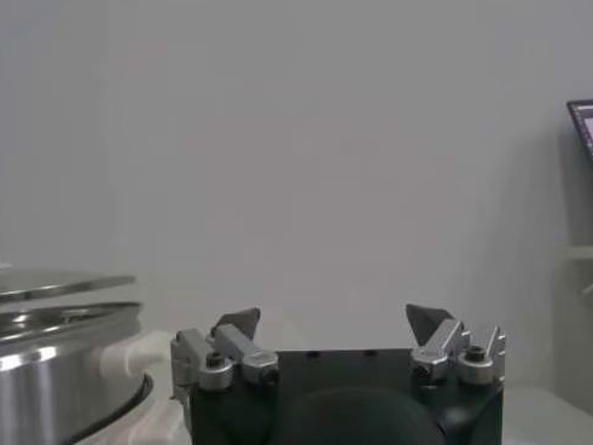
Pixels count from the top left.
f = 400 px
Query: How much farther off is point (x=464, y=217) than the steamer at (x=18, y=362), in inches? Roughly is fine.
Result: 17 in
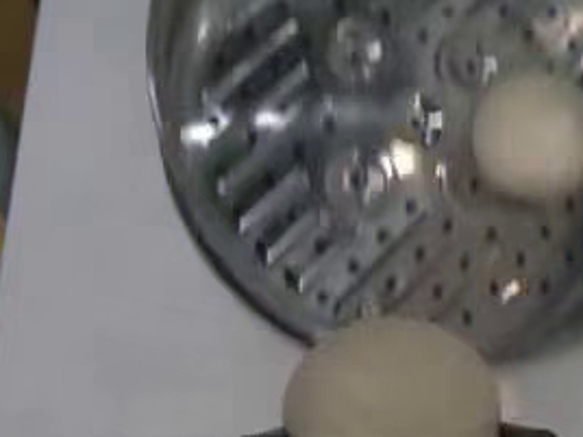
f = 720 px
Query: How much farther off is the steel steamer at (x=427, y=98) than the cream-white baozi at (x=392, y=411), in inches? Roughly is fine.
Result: 8 in
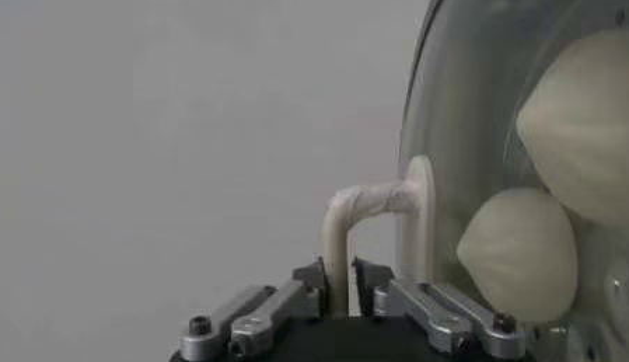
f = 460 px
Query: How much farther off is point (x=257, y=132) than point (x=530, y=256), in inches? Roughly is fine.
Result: 9 in
